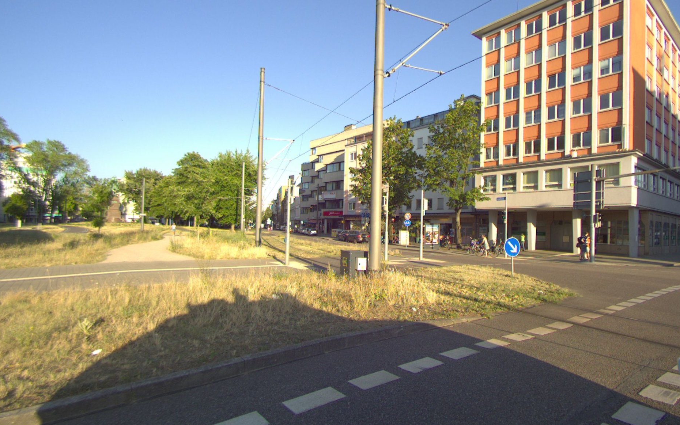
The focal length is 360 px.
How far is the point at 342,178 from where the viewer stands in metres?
67.6

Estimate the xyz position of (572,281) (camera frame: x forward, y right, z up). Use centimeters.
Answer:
(949, 622, -178)

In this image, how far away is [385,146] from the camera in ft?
133

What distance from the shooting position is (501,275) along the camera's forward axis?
1014 cm

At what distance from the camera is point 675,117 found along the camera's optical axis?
44.9 metres

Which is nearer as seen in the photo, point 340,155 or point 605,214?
point 605,214

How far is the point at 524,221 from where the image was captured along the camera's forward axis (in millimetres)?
36462

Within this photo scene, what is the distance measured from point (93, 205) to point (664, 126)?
57.2 metres

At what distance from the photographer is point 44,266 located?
10001 mm

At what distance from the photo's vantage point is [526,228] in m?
36.4

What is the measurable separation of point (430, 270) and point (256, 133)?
16202 mm

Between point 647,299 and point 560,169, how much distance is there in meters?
28.6

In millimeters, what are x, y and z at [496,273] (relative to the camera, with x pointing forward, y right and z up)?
(10531, 4629, -1732)

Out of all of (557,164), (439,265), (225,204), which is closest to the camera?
(439,265)

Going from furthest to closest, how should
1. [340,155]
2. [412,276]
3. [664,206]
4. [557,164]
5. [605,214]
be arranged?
1. [340,155]
2. [664,206]
3. [605,214]
4. [557,164]
5. [412,276]

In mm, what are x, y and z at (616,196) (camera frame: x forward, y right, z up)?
(28581, 22266, 1203)

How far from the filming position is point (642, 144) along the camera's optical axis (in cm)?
3412

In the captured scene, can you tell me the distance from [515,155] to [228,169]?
5476cm

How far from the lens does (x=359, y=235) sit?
43.6 m

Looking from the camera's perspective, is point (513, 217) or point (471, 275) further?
point (513, 217)

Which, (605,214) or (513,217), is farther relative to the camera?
(513,217)

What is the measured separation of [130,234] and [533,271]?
1285 inches

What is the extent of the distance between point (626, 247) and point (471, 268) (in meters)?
27.1
